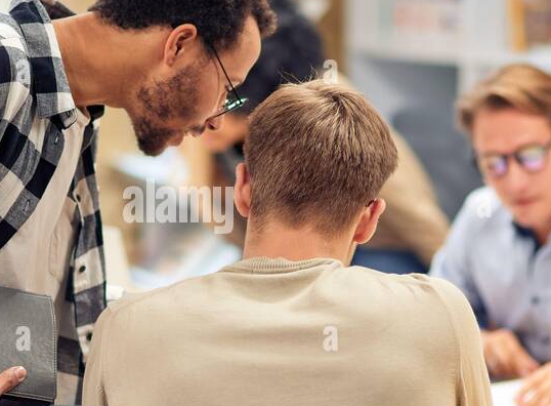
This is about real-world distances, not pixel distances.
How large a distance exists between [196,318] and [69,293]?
462 millimetres

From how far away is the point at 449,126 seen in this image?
4.31m

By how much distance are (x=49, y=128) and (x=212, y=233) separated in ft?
9.20

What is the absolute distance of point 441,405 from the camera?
1663 millimetres

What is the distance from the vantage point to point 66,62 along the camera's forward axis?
196 cm

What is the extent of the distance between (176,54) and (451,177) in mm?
2365

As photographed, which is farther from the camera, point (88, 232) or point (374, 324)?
point (88, 232)

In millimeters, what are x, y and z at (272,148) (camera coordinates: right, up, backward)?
(-3, 62, -1800)

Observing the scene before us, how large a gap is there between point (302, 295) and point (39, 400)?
1.23 ft

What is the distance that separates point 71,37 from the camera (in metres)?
1.96

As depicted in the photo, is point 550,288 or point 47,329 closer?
point 47,329

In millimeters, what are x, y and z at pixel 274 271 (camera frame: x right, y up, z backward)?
(-1, -75, -1724)

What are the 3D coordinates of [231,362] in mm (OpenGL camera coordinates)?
(-45, -166, -1633)

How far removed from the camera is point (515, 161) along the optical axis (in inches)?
115

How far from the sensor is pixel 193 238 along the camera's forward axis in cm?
524

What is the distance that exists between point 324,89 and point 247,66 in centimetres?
18

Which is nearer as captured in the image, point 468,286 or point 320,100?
point 320,100

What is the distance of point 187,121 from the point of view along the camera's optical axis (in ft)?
6.59

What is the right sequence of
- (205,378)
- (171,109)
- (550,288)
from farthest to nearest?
1. (550,288)
2. (171,109)
3. (205,378)

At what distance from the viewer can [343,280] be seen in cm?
169

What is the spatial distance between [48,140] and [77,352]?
1.08 ft

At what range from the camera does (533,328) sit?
3.05 meters

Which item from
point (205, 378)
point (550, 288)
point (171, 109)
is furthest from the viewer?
point (550, 288)
